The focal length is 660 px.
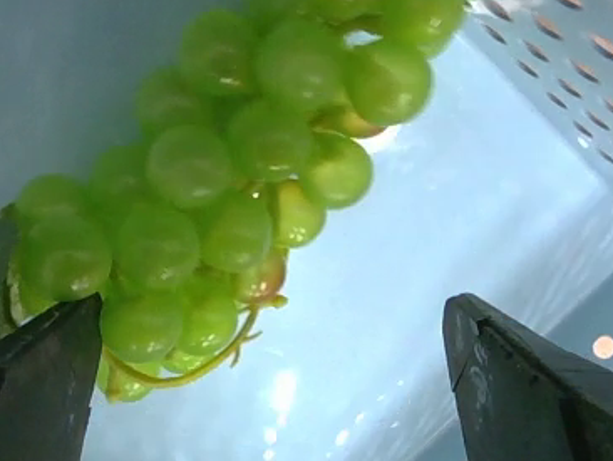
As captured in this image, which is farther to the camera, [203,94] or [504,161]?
[504,161]

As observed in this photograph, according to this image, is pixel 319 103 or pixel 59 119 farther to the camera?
pixel 59 119

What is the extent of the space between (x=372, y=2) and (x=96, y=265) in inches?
3.11

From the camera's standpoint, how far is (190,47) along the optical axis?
0.455ft

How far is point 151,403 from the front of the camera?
0.710 ft

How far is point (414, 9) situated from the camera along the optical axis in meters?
0.13

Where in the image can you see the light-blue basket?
(598, 76)

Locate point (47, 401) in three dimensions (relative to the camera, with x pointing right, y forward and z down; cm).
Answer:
(-4.6, 11.3, 3.0)

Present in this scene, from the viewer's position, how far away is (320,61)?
0.13 meters

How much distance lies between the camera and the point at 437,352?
9.84 inches

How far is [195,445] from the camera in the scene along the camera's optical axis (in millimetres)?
234

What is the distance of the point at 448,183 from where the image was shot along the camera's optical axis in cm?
20.8

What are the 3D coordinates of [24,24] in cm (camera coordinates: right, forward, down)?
(-6.4, 14.4, -4.7)

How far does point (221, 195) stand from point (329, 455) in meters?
0.16

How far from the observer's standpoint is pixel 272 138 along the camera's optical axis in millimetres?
135

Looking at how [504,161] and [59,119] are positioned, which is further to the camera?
[504,161]

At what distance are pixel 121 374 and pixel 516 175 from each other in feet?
0.46

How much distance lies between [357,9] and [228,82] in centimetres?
3.1
